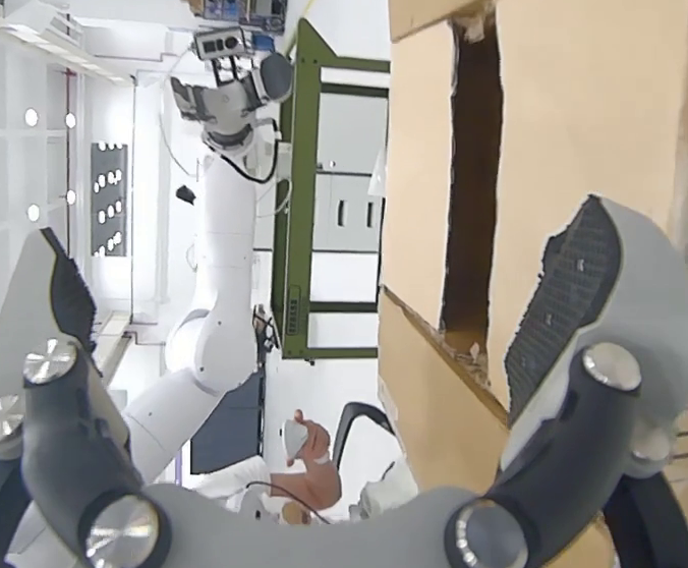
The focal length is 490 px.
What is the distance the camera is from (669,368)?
80 mm

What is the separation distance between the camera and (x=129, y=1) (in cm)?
486.4

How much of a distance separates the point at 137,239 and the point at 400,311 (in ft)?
22.811

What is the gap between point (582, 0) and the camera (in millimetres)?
189

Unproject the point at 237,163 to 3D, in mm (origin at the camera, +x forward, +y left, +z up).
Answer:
(667, 158, 169)

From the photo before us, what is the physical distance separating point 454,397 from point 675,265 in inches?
10.42

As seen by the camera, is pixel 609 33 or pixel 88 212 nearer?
pixel 609 33

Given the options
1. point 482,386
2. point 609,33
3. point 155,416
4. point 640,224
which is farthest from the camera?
point 155,416

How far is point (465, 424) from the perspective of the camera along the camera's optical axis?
324mm

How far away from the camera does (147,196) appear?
21.486 ft

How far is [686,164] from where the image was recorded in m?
0.160

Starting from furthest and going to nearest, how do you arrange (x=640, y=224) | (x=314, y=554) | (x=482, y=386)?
1. (x=482, y=386)
2. (x=640, y=224)
3. (x=314, y=554)

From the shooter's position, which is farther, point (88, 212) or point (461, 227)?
point (88, 212)

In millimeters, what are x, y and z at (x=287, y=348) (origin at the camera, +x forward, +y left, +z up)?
(1093, 135, -140)

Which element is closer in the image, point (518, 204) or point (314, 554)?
point (314, 554)

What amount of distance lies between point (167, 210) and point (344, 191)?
16.698 feet

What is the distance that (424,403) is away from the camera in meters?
0.389

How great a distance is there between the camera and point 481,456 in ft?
1.005

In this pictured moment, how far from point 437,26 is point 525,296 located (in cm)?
20.3

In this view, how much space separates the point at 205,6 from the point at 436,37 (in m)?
5.860

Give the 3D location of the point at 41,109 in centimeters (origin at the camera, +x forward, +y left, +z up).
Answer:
(593.0, 407.9, 227.9)

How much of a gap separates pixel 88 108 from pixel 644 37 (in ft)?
24.822

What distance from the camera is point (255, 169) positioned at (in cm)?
68.9
